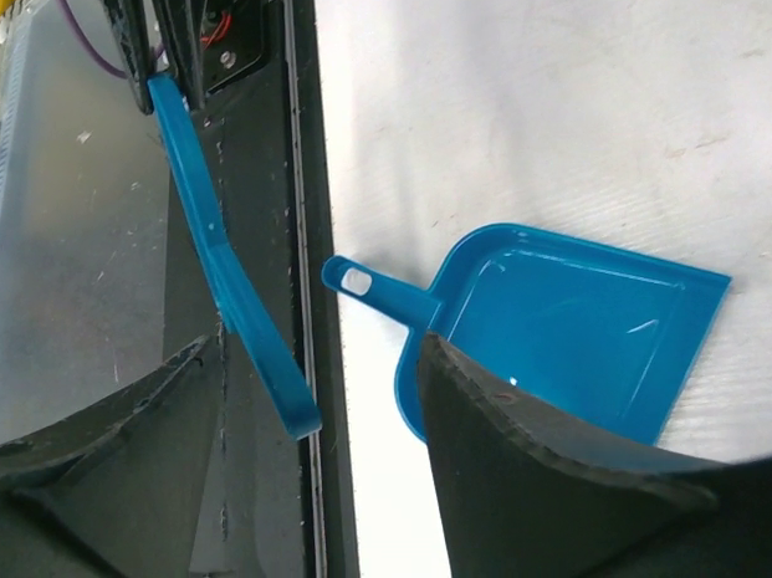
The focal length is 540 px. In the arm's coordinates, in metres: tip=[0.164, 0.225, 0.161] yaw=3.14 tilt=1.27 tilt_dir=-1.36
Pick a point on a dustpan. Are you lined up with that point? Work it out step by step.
Dustpan: at (579, 316)
Spot straight below the gripper: (489, 392)
Offset right in the picture ≈ 0.047 m
Offset up in the picture ≈ 0.032 m
Picture right, in the arm's axes = (cos(yaw), sin(yaw)) = (cos(3.14), sin(3.14)) = (-1.000, 0.002)
Picture up, in the arm's axes = (-sin(yaw), cos(yaw)) = (-0.002, -1.000)
Move = offset right · picture right + offset up · picture up = 0.047 · (-1.000, 0.002) + 0.032 · (-0.002, -1.000) = (-0.047, -0.032) m
New position = tip + move = (0.164, 0.225) + (-0.047, -0.032) = (0.117, 0.193) m
Length of the move = √((-0.047)² + (-0.032)²) = 0.057 m
Lined up (within 0.02 m)? 0.057 ≥ 0.02, so no
